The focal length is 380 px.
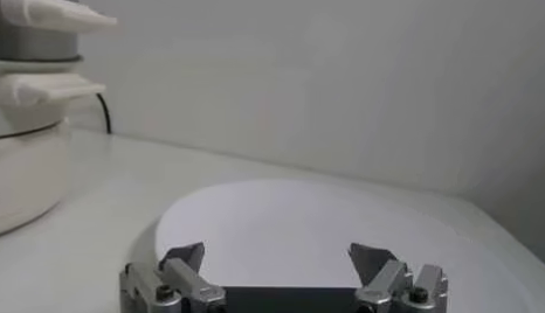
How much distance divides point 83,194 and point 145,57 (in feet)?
0.982

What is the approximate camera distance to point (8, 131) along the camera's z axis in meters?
0.294

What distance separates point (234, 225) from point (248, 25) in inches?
13.92

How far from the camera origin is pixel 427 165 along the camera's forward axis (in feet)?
2.067

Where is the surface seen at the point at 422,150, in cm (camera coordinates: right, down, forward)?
(24.2, -1.0, 62.5)

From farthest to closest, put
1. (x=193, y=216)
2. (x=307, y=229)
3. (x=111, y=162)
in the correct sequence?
(x=111, y=162)
(x=307, y=229)
(x=193, y=216)

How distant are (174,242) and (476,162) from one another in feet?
1.688

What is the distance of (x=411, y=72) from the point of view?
1.955 ft

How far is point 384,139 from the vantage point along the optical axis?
24.67 inches

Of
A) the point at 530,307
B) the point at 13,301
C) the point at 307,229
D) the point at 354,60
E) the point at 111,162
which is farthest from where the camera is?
the point at 354,60

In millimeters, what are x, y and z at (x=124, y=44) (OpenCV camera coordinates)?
(-249, -187, 635)

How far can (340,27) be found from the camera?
1.937 feet

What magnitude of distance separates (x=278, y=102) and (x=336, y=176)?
156mm

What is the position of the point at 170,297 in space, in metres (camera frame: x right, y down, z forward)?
(-0.038, 0.053, 0.141)

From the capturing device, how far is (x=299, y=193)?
1.506ft

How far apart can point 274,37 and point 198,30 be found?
124 millimetres

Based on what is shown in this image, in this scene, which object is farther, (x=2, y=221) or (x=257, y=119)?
(x=257, y=119)

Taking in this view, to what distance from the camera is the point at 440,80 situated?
1.949ft

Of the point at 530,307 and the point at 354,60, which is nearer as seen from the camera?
the point at 530,307

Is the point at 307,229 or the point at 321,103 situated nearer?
the point at 307,229

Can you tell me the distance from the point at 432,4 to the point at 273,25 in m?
0.236

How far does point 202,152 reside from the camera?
0.647 m

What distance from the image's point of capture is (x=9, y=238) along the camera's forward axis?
1.038 feet
